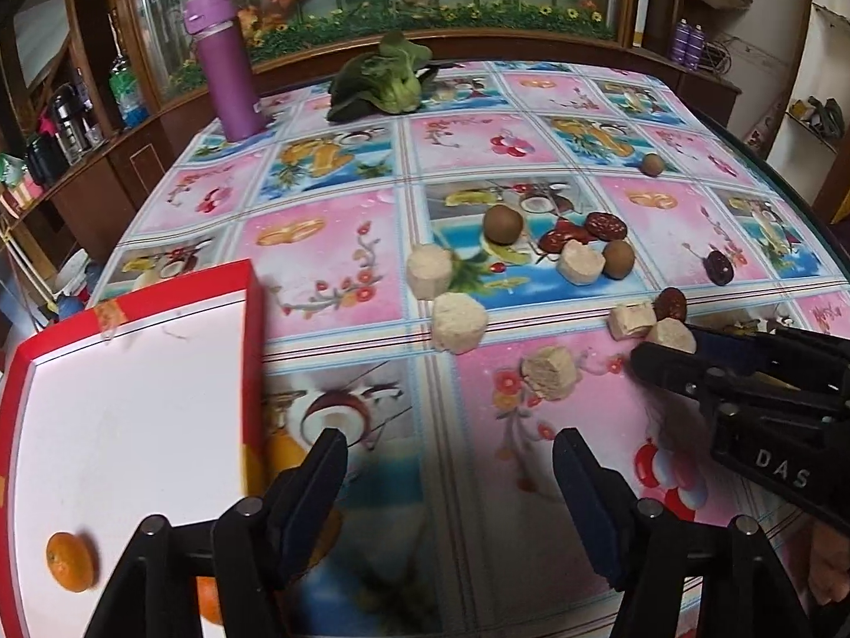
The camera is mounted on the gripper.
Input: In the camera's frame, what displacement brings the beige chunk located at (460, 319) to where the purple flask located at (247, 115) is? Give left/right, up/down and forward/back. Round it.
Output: left 26 cm / up 28 cm / forward 18 cm
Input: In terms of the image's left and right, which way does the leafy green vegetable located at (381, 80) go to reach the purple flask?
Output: left
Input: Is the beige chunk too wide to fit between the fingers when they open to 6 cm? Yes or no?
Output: no
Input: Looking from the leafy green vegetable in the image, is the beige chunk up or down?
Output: down
